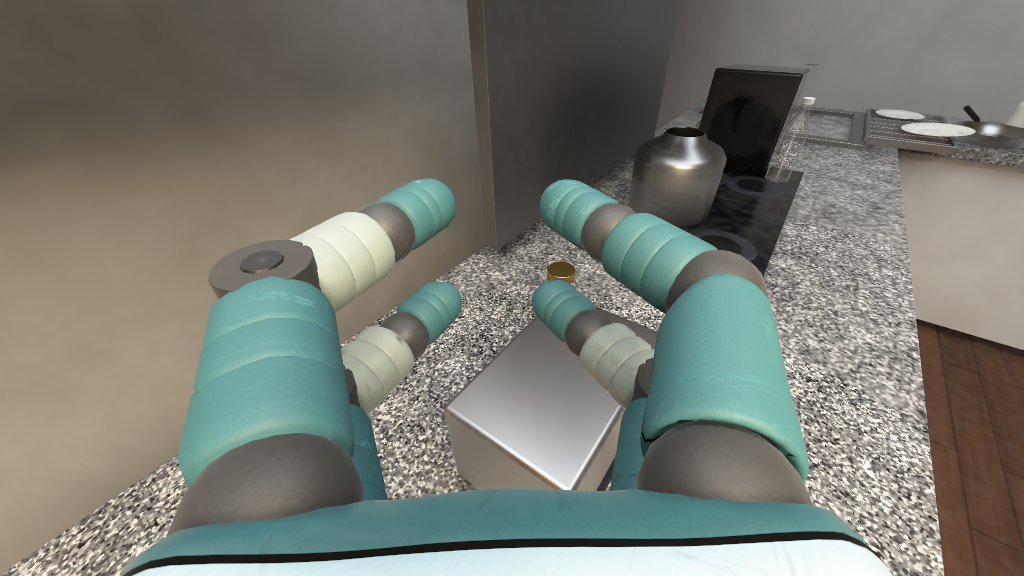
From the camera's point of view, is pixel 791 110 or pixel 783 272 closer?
pixel 783 272

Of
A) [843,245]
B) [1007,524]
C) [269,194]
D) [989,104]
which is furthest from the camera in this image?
[989,104]

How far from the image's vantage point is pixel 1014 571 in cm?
119.3

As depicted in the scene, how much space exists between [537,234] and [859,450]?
79.9 cm

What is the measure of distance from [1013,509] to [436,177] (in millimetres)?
2458

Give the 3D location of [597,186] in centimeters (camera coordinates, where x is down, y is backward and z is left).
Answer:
(-36.0, -136.4, -30.3)

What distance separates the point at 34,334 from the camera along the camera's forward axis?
0.886 meters

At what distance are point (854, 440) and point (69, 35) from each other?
1612 mm

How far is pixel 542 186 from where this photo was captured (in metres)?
1.078

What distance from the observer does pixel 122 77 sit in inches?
33.70

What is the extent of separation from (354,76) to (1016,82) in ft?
10.208

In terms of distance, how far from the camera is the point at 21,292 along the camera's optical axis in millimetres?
847

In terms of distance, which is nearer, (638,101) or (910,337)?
(910,337)

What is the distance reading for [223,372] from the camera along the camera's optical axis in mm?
52

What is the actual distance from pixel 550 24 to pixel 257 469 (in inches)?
40.45

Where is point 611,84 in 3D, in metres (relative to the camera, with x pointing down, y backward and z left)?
(-0.634, -1.198, -0.310)

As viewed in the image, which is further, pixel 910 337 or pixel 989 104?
pixel 989 104

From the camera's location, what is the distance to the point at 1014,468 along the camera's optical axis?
4.733 feet

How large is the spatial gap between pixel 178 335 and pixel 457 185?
1.192 metres

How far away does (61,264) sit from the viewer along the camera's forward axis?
0.881 m

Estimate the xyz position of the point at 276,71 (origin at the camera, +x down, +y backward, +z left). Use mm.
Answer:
(-612, -1086, 666)

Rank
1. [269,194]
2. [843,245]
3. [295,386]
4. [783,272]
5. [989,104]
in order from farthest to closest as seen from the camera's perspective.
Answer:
[989,104]
[269,194]
[843,245]
[783,272]
[295,386]

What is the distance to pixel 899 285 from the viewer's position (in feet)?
2.884
